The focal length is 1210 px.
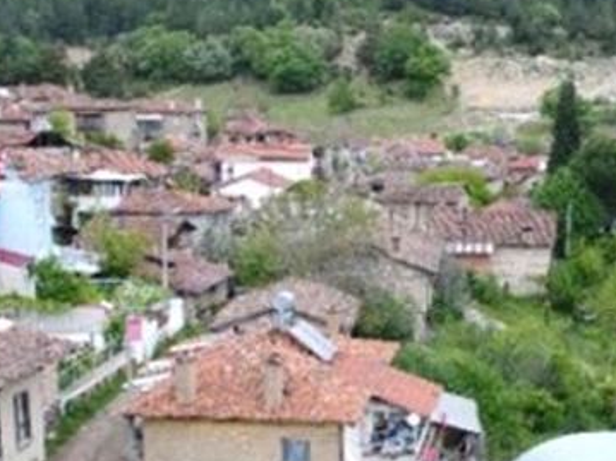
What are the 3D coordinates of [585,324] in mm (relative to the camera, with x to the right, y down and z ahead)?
(11866, 4028, 50983)

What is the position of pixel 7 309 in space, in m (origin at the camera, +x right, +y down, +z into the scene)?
(-8.35, 2.22, 34.91)

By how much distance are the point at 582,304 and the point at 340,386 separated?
2849 cm

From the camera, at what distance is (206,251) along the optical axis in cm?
4830

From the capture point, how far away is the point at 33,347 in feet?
72.6

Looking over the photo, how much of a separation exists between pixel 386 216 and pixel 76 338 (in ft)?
63.3

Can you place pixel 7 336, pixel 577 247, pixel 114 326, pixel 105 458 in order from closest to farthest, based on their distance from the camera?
pixel 7 336 < pixel 105 458 < pixel 114 326 < pixel 577 247

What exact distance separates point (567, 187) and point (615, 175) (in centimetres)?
274

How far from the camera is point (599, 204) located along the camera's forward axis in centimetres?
6118

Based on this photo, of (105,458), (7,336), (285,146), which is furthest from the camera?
(285,146)

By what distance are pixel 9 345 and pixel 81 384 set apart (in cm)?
1078

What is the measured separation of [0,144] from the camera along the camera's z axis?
2291 inches

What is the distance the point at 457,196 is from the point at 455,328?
20.4 meters

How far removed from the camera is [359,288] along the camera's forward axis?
4270 cm

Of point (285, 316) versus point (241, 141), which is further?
point (241, 141)

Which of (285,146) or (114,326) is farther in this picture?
(285,146)

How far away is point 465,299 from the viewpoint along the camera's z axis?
164 ft

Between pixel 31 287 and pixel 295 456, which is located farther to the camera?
pixel 31 287

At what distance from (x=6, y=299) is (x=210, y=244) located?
1401 cm

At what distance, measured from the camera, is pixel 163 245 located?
43.9 m

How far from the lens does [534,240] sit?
54.9 m

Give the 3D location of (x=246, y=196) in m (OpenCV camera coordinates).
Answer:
(-3.07, -1.72, 61.81)

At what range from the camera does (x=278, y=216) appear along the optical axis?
46934 millimetres
